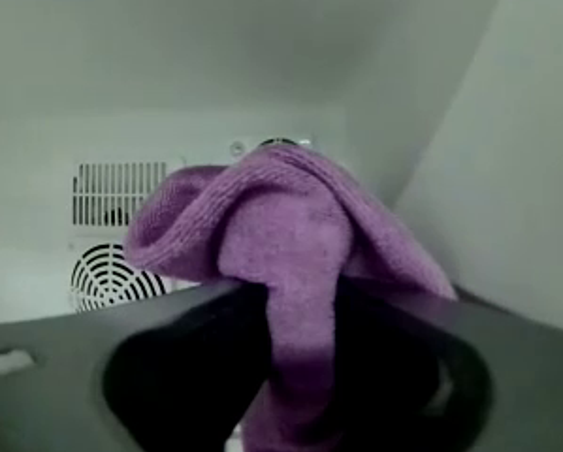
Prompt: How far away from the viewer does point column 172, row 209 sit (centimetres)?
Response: 10.4 cm.

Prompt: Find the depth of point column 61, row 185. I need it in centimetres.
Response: 18.5 cm.

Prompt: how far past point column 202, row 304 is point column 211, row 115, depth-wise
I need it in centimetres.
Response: 9.3 cm.

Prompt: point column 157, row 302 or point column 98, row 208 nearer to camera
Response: Point column 157, row 302.

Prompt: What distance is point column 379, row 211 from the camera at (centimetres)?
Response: 8.7 cm.

